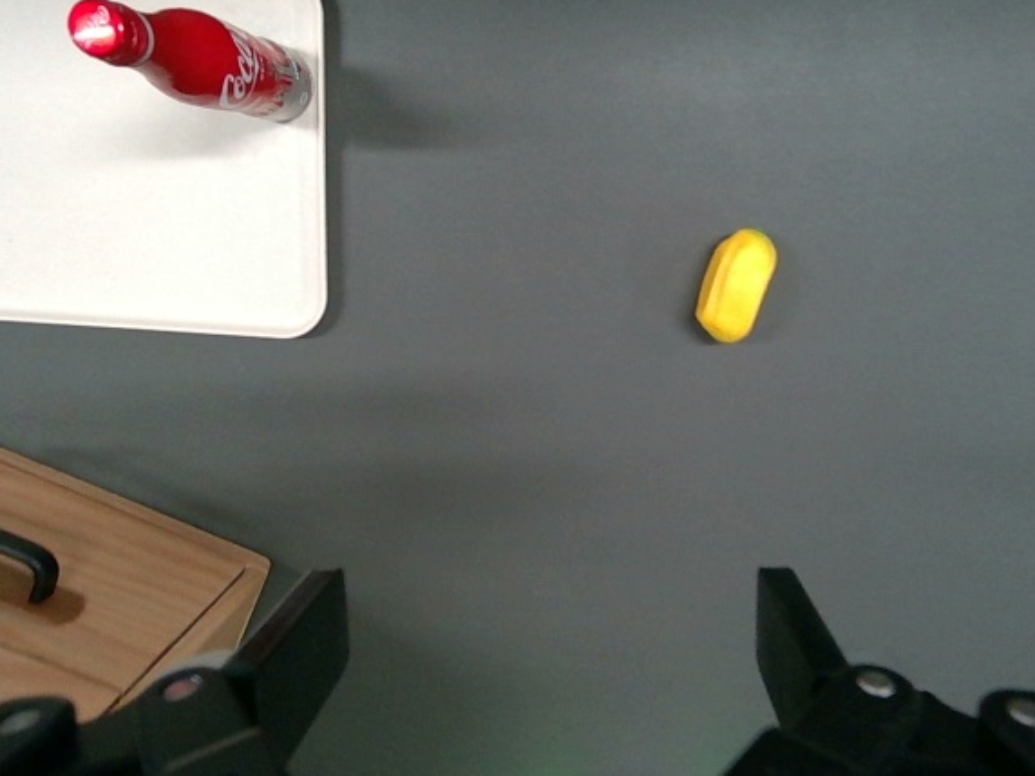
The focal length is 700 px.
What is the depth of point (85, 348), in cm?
53.4
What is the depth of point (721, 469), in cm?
55.9
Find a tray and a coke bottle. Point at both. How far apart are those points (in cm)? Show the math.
Tray: pixel (158, 214), depth ~ 51.3 cm
Coke bottle: pixel (207, 62), depth ~ 37.7 cm
Gap across the image ~ 12.5 cm
Depth gap = 51.3 - 37.7 = 13.6 cm
Straight-line distance = sqrt(gap across the image**2 + depth gap**2) = sqrt(12.5**2 + 13.6**2) = 18.5 cm
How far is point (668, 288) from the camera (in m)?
0.528
